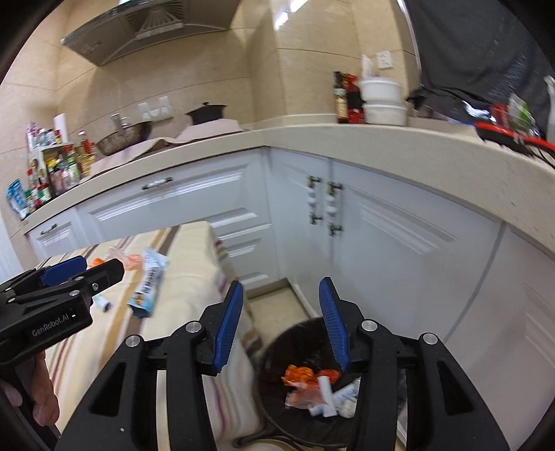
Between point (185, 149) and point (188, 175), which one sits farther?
point (188, 175)

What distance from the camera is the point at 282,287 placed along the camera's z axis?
1.06 meters

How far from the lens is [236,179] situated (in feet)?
2.46

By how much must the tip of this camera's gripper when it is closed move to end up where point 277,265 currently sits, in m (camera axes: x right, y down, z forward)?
(-0.014, 0.110, 0.860)

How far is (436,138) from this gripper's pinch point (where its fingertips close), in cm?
20.2

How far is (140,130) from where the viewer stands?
0.71 m

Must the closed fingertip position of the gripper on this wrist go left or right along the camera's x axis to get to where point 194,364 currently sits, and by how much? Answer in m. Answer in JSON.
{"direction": "left", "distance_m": 0.031}

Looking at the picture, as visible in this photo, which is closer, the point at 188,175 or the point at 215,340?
the point at 215,340

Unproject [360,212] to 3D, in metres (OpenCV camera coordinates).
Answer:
(0.144, -0.038, 0.364)

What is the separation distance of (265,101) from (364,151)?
86.8 centimetres

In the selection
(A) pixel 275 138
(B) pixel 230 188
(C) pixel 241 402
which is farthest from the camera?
(B) pixel 230 188

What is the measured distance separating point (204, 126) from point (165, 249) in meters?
0.62

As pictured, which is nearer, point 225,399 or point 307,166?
point 225,399

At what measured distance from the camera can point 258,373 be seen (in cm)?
30.9

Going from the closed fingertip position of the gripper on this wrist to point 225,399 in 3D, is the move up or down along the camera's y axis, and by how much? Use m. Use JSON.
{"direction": "down", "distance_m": 0.167}

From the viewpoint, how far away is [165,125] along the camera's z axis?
986 mm

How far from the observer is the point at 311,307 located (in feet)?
2.56

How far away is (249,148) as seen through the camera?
2.323 feet

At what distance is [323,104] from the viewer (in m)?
0.79

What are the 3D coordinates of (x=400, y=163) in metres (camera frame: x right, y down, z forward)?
(0.142, -0.083, 0.214)

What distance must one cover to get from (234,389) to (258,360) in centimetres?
12.8

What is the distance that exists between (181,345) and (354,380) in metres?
0.41

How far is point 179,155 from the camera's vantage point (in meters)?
0.62

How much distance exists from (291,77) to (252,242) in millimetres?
716

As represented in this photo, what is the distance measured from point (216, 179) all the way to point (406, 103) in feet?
2.64

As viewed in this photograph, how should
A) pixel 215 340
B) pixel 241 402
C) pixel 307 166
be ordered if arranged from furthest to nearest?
pixel 307 166 → pixel 241 402 → pixel 215 340

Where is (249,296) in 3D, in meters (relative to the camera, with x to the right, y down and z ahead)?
(-0.152, 0.310, 1.015)
